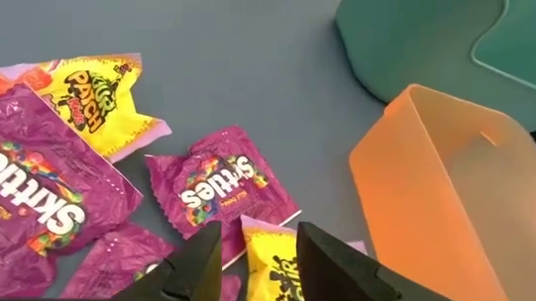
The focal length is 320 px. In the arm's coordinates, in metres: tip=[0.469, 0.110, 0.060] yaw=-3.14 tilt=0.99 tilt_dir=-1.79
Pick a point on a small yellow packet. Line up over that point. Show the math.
Small yellow packet: at (271, 279)
Spot straight below the gripper: (211, 283)
Error right in the image ≈ 0.024 m
Error up in the image ≈ -0.001 m
Image right, in the arm's axes = (cos(yaw), sin(yaw)) = (cos(-3.14), sin(-3.14)) = (-1.000, -0.002)
Image up, in the arm's axes = (-sin(yaw), cos(yaw)) = (0.002, -1.000)
Move = error right × image right + error up × image up = 0.024 × (-1.000, -0.002) + (-0.001) × (0.002, -1.000) = (-0.024, 0.001) m
New position = tip + move = (0.469, 0.110) + (-0.024, 0.001) = (0.445, 0.111) m
Distance to move = √((-0.024)² + 0.001²) = 0.024 m
Lined up to begin with (within 0.02 m)? 0.024 ≥ 0.02, so no
